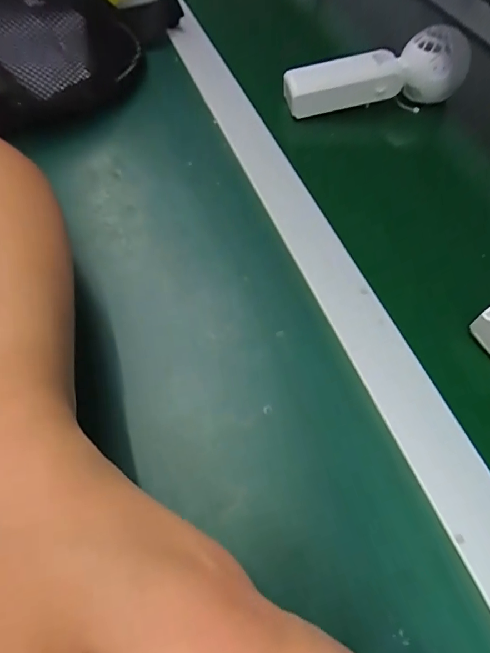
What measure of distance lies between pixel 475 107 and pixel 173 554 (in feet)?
1.660

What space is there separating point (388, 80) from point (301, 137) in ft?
0.311

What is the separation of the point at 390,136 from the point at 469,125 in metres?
0.088

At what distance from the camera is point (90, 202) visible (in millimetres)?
336

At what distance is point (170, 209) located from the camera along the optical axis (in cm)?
32.6

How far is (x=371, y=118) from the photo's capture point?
1.384ft

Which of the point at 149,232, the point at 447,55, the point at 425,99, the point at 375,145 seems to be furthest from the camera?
the point at 375,145

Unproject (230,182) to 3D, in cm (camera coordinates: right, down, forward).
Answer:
(-1.2, -11.7, 33.5)

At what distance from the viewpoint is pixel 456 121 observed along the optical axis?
44.1 cm

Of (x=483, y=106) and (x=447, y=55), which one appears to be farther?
(x=483, y=106)

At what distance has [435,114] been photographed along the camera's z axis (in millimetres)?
433

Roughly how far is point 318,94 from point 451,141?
0.181 m

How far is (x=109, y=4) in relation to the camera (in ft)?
1.380

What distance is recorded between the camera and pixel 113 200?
334mm

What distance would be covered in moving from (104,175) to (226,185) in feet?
0.362

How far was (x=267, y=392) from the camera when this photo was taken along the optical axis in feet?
1.203

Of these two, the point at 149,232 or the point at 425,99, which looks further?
the point at 425,99

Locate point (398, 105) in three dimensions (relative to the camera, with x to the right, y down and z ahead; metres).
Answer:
(0.154, -0.222, 0.414)

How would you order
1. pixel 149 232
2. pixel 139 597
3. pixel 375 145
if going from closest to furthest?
1. pixel 139 597
2. pixel 149 232
3. pixel 375 145

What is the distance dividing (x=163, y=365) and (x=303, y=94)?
0.924ft

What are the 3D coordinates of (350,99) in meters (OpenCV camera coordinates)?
(0.101, -0.218, 0.394)

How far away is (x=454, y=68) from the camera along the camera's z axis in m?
0.383
